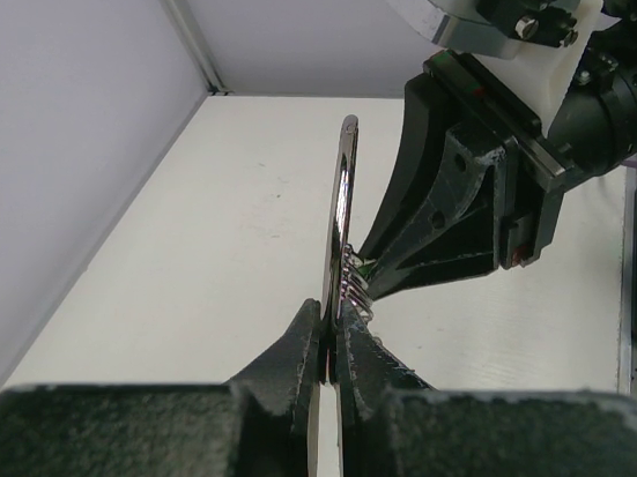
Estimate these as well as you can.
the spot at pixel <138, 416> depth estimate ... 33 mm.
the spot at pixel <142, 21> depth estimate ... 771 mm.
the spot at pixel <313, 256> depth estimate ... 588 mm.
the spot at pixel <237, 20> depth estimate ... 800 mm.
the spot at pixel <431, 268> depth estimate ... 238 mm.
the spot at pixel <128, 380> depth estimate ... 554 mm.
